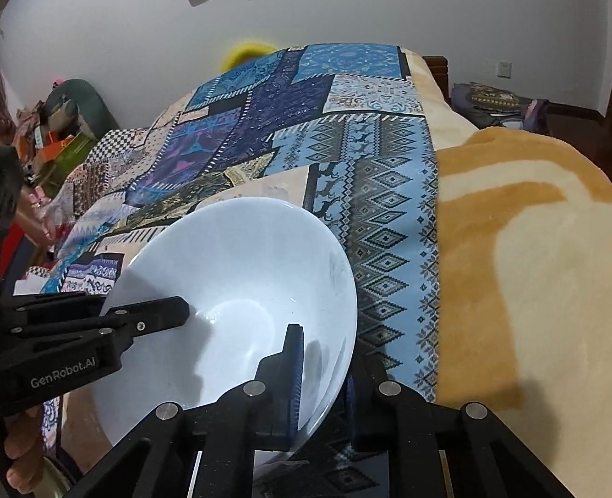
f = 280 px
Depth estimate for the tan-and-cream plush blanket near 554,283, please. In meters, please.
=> Its depth is about 0.095 m.
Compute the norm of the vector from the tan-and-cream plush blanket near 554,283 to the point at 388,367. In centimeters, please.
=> Approximately 9.2 cm.
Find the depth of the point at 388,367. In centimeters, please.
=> Around 12.0 cm.
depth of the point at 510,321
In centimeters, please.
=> 10.2 cm or so.
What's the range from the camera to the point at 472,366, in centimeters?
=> 10.3 cm or so.
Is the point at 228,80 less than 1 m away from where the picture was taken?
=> Yes
